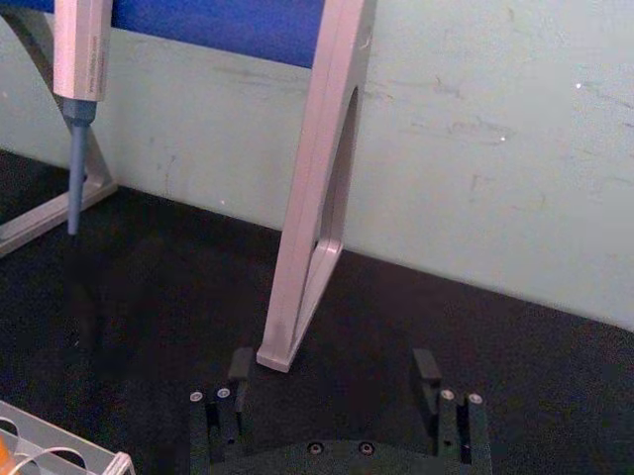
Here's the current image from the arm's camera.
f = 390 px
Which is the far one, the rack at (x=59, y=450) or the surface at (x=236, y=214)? the surface at (x=236, y=214)
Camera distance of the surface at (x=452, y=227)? 39 cm
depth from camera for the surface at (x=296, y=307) 27 cm
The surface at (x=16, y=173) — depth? 46 cm
